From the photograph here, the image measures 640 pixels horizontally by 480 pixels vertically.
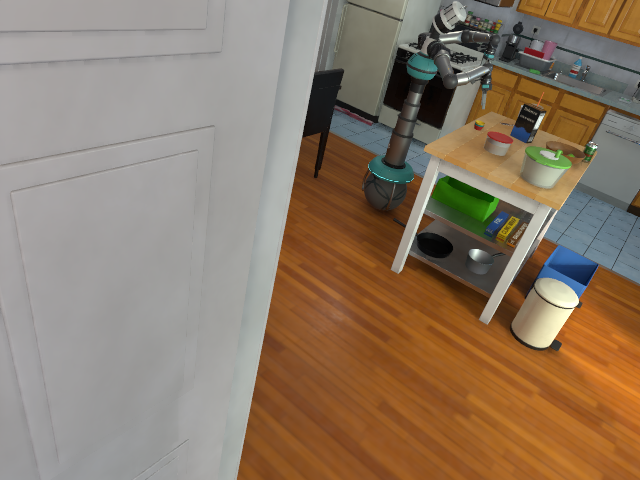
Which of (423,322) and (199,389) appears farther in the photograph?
(423,322)

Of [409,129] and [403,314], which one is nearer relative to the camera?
[403,314]

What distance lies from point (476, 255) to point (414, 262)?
419 mm

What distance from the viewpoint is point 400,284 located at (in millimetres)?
3132

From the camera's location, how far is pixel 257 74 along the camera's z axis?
0.70 m

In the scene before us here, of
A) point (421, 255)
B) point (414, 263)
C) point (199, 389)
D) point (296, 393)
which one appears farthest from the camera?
point (414, 263)

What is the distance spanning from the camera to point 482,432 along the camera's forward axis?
2297mm

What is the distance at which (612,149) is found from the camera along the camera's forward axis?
4.74 m

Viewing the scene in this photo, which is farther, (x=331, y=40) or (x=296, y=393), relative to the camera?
(x=331, y=40)

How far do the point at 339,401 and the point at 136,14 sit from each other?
2050 millimetres

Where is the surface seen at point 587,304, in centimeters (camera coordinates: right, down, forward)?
(187.3, 45.2, 337.8)

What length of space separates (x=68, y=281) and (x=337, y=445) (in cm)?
173.3

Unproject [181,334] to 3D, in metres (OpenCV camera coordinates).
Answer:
(-0.249, 0.170, 0.866)

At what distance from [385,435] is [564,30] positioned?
4.90 meters

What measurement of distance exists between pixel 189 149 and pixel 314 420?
1.77 meters

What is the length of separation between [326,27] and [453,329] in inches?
150.99

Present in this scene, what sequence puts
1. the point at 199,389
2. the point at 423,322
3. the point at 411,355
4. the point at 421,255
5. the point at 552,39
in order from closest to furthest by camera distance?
1. the point at 199,389
2. the point at 411,355
3. the point at 423,322
4. the point at 421,255
5. the point at 552,39

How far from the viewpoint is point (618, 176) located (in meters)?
4.78

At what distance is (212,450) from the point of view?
4.046ft

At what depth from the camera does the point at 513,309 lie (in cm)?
315.5

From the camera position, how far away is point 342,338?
262.4cm

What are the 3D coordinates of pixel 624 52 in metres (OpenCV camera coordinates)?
(3.094, -1.905, 4.903)

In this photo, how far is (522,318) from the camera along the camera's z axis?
9.373ft
